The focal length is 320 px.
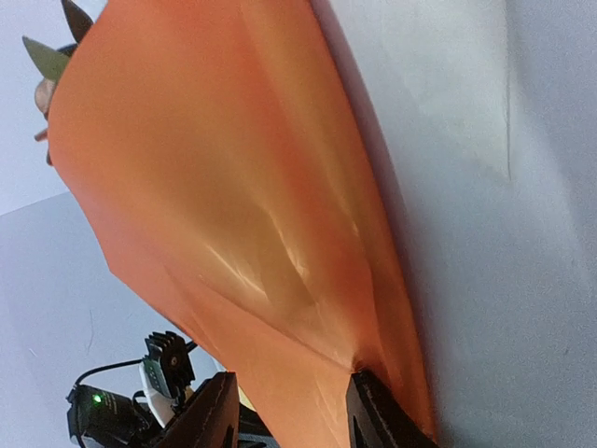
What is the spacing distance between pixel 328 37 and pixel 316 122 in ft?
0.06

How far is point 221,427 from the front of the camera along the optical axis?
0.08 meters

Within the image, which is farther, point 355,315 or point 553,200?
point 355,315

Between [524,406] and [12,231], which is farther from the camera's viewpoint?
[12,231]

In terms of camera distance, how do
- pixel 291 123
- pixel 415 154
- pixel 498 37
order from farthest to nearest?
1. pixel 291 123
2. pixel 415 154
3. pixel 498 37

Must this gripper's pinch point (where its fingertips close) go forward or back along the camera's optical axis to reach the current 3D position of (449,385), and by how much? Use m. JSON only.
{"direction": "back", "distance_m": 0.034}

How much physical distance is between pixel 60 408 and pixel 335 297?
88.3 centimetres

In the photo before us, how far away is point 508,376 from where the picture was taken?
4.4 centimetres

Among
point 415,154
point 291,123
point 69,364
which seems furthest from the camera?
point 69,364

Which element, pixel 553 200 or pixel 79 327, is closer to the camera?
pixel 553 200

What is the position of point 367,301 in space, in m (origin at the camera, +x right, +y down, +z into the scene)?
(0.019, 0.020, 0.079)

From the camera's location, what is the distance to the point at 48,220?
2.288ft

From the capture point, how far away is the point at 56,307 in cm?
64.8

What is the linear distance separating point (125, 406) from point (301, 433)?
0.21 metres

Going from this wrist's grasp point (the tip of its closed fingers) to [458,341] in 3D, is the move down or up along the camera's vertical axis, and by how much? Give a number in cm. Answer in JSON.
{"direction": "up", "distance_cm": 2.8}

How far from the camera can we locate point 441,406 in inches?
2.52

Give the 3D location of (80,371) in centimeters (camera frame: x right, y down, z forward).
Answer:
(-52.6, 36.5, 62.5)

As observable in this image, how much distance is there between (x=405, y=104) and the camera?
51mm

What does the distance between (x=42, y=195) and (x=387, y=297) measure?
3.044 feet

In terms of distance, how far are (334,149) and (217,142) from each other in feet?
0.12

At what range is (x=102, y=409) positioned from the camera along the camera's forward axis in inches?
9.22

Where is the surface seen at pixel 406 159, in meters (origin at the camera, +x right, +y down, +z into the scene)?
(0.021, -0.012, 0.056)

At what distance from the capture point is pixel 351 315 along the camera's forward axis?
85mm

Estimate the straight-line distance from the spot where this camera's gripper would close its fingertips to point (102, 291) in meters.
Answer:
0.79

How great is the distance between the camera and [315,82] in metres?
0.07

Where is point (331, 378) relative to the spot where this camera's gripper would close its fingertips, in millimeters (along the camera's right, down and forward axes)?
(12, 5, 13)
